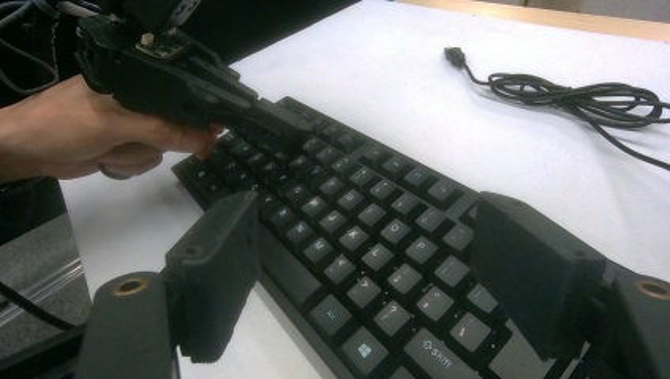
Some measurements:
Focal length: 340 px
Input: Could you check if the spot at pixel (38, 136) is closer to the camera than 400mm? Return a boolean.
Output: true
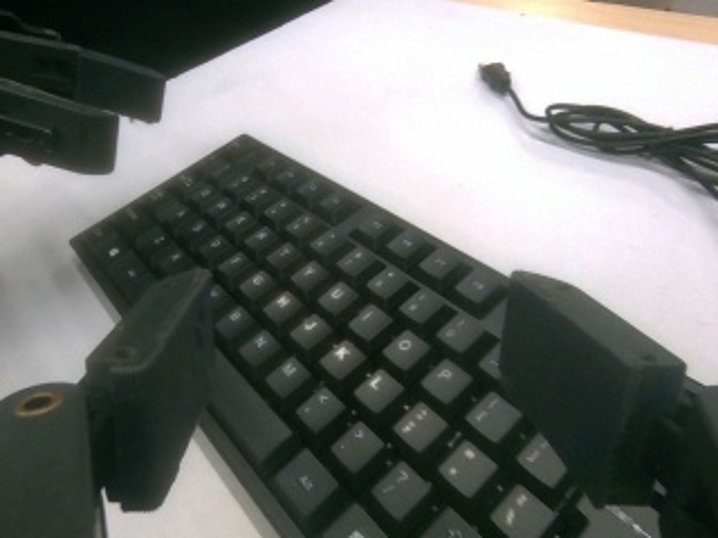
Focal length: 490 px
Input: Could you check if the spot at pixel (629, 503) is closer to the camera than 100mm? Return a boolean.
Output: true
